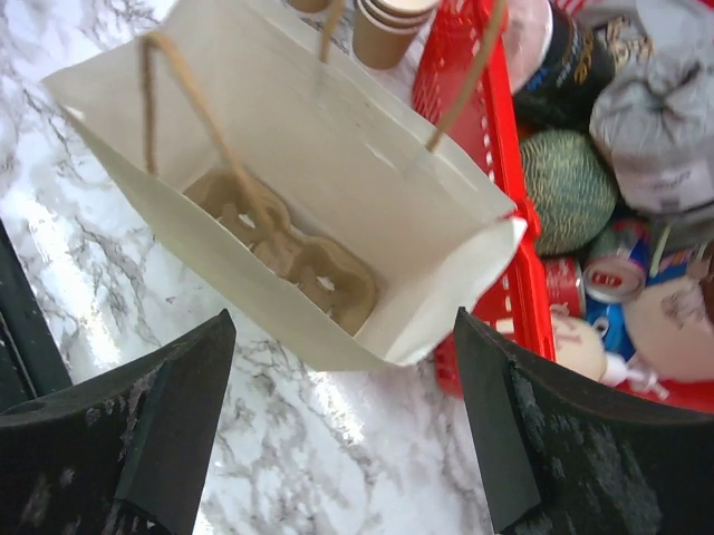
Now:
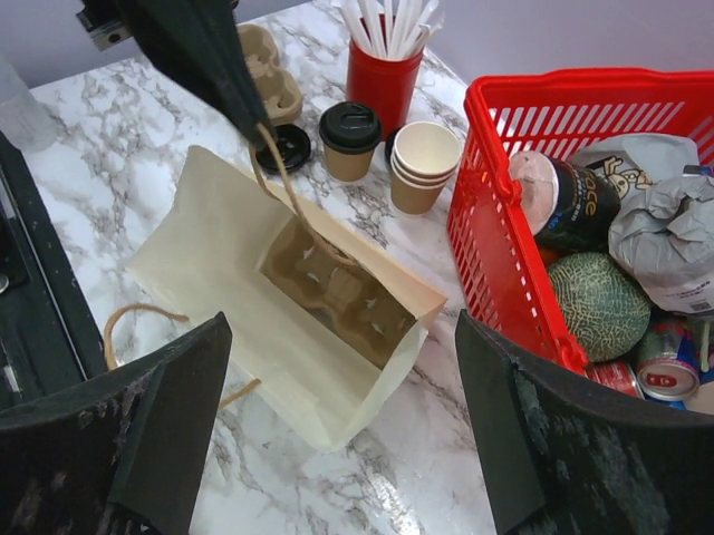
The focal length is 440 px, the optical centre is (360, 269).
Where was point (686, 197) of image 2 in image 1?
[696, 67]
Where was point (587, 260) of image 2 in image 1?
[562, 137]
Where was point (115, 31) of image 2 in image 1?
moved
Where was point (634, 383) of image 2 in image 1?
[578, 282]
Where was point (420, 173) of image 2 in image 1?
[392, 8]
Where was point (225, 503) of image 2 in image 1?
[117, 353]
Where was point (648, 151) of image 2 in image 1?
[662, 16]
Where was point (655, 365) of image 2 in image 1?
[605, 262]
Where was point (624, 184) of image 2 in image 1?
[624, 53]
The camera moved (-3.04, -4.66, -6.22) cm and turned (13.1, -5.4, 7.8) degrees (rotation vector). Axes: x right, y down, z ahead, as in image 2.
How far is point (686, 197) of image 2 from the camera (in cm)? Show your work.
Match in image 1: (696, 67)
Lens distortion: small
Corrected for the turn = (696, 67) rotated by (-13.1, 5.4, -7.8) degrees = (708, 124)
Disparity in y = 124 − 197 = -73 px
Pixels from centre = 124 − 269 = -145 px
Depth = (focal length × move down − pixels from centre × move ahead) ÷ disparity = (440 × (-4.66) − (-145) × (-6.22)) ÷ (-73) = (-2050.4 − 901.9) ÷ (-73) = -2952.3 ÷ (-73) = 40.4 cm
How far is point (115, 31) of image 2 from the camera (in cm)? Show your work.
Match in image 1: it moved, so can't triangulate
Depth ≈ 21.8 cm
